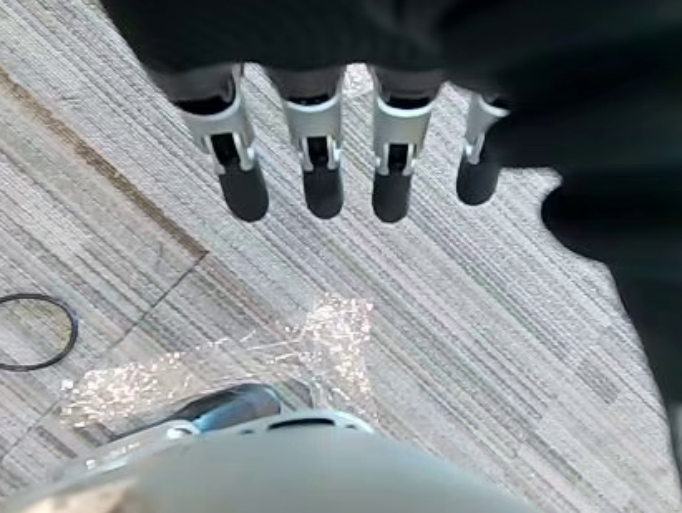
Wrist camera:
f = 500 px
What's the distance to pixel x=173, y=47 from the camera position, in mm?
The estimated depth of pixel x=173, y=47 from the camera is 89mm.
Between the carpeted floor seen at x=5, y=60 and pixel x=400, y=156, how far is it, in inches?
In the real scene, pixel x=400, y=156 and the carpeted floor seen at x=5, y=60 are separated by 20.9in, point to point.
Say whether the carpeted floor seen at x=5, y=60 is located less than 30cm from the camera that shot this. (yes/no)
no
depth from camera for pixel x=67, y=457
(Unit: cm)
The depth of pixel x=67, y=457 is 51.1cm.
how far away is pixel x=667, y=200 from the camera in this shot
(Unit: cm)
The depth of pixel x=667, y=200 is 6.0cm.
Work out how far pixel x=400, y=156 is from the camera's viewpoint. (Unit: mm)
The distance from the camera to pixel x=400, y=156 is 165mm.
